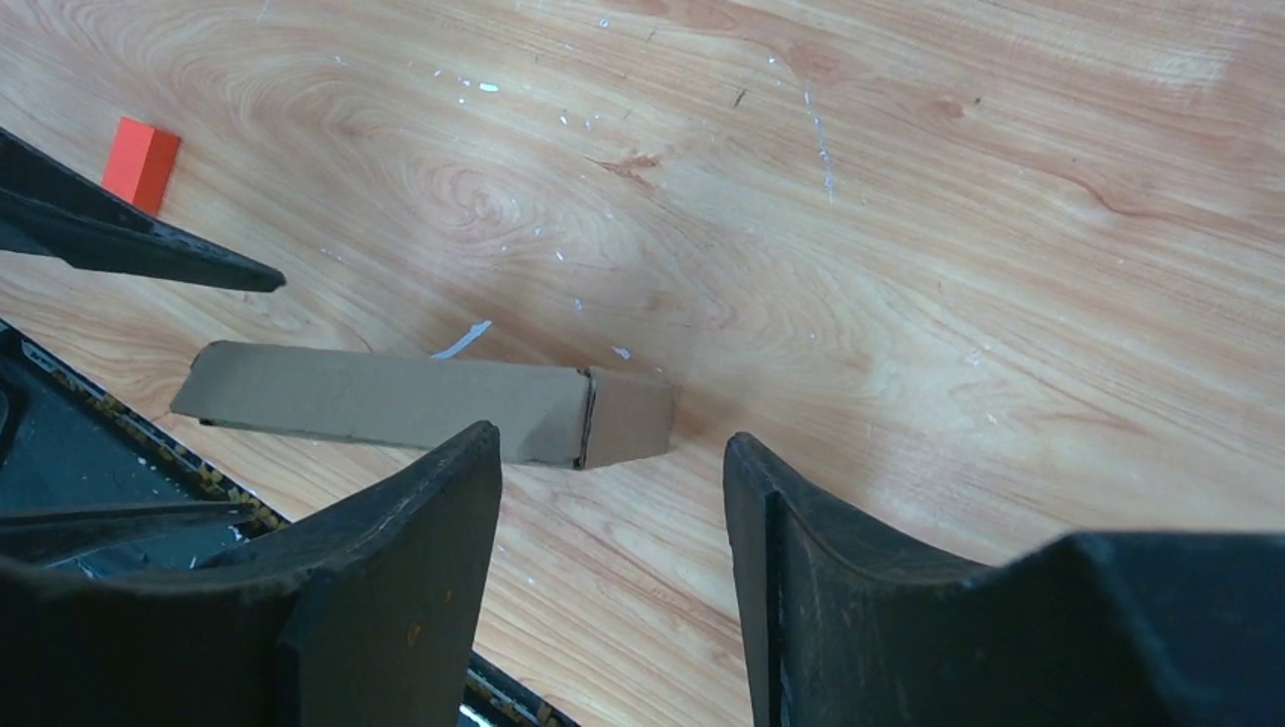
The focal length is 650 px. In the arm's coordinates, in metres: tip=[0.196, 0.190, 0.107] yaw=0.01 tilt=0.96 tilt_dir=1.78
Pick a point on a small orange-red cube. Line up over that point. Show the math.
Small orange-red cube: at (143, 165)
Going straight down, the gripper lands at: (694, 421)
Gap right in the picture ~ -0.266 m
Gap up in the picture ~ 0.122 m
Picture right, in the arm's axes = (cos(yaw), sin(yaw)) = (cos(0.01), sin(0.01)) = (1.000, 0.010)
Picture up, in the arm's axes = (-sin(yaw), cos(yaw)) = (-0.010, 1.000)
Move = gap right * picture right + gap up * picture up = -0.266 * (1.000, 0.010) + 0.122 * (-0.010, 1.000) = (-0.267, 0.119) m
New position = tip + move = (0.196, 0.190) + (-0.267, 0.119) = (-0.071, 0.309) m
Length of the move = sqrt((-0.267)**2 + 0.119**2) = 0.292 m
Already lined up (within 0.02 m)? 0.292 >= 0.02, so no
